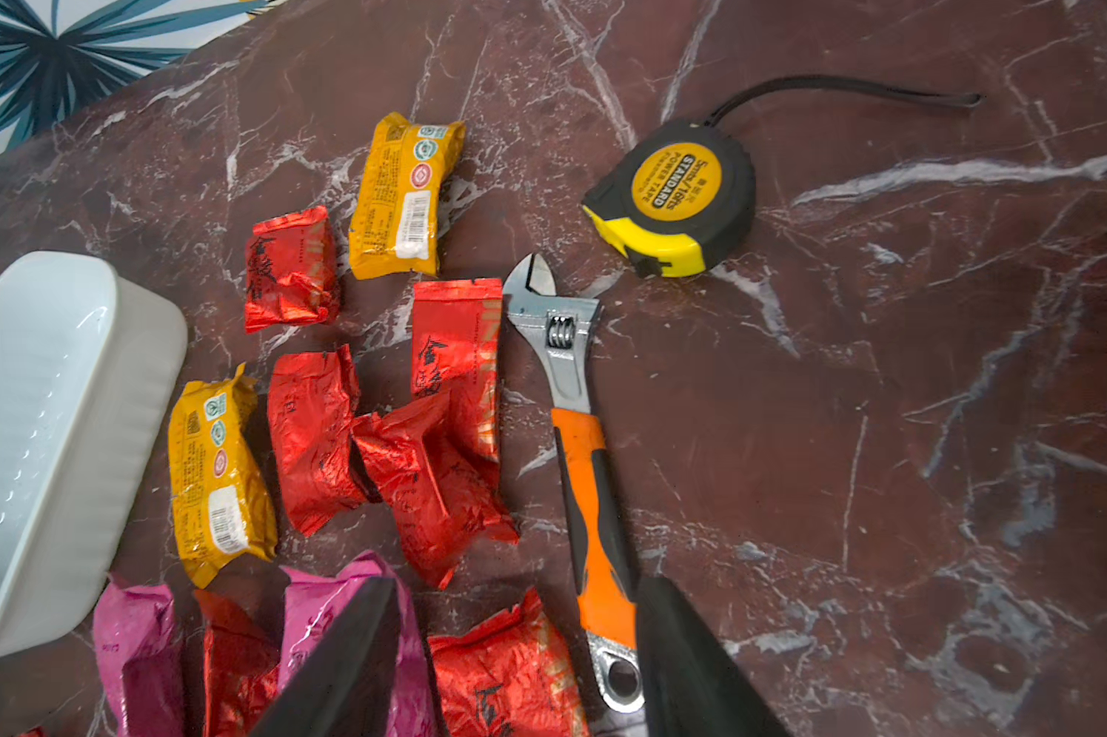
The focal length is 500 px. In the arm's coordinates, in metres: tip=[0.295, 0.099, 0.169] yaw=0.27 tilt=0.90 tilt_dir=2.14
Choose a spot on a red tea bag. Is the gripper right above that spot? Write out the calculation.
Red tea bag: at (507, 679)
Going straight down, the gripper lands at: (628, 563)
Error right in the image ≈ -0.053 m
Error up in the image ≈ -0.043 m
Image right, in the arm's axes = (cos(yaw), sin(yaw)) = (cos(0.27), sin(0.27)) = (0.964, 0.267)
Image up, in the arm's axes = (-sin(yaw), cos(yaw)) = (-0.267, 0.964)
Move = error right · image right + error up · image up = -0.053 · (0.964, 0.267) + (-0.043) · (-0.267, 0.964) = (-0.040, -0.056) m
New position = tip + move = (0.295, 0.099) + (-0.040, -0.056) = (0.255, 0.043) m
Length of the move = √((-0.040)² + (-0.056)²) = 0.069 m
Lined up (within 0.02 m)? 0.069 ≥ 0.02, so no
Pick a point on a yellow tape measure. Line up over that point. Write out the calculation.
Yellow tape measure: at (671, 194)
Going straight down, the gripper lands at: (628, 563)
Error right in the image ≈ 0.036 m
Error up in the image ≈ 0.152 m
Image right, in the arm's axes = (cos(yaw), sin(yaw)) = (cos(0.27), sin(0.27)) = (0.964, 0.267)
Image up, in the arm's axes = (-sin(yaw), cos(yaw)) = (-0.267, 0.964)
Move = error right · image right + error up · image up = 0.036 · (0.964, 0.267) + 0.152 · (-0.267, 0.964) = (-0.006, 0.156) m
New position = tip + move = (0.295, 0.099) + (-0.006, 0.156) = (0.289, 0.255) m
Length of the move = √((-0.006)² + 0.156²) = 0.156 m
Lined up already (within 0.02 m)? 0.156 ≥ 0.02, so no
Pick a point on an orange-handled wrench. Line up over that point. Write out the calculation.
Orange-handled wrench: at (575, 418)
Going straight down, the gripper lands at: (628, 563)
Error right in the image ≈ -0.022 m
Error up in the image ≈ 0.061 m
Image right, in the arm's axes = (cos(yaw), sin(yaw)) = (cos(0.27), sin(0.27)) = (0.964, 0.267)
Image up, in the arm's axes = (-sin(yaw), cos(yaw)) = (-0.267, 0.964)
Move = error right · image right + error up · image up = -0.022 · (0.964, 0.267) + 0.061 · (-0.267, 0.964) = (-0.037, 0.053) m
New position = tip + move = (0.295, 0.099) + (-0.037, 0.053) = (0.258, 0.152) m
Length of the move = √((-0.037)² + 0.053²) = 0.065 m
Lined up already (within 0.02 m)? 0.065 ≥ 0.02, so no
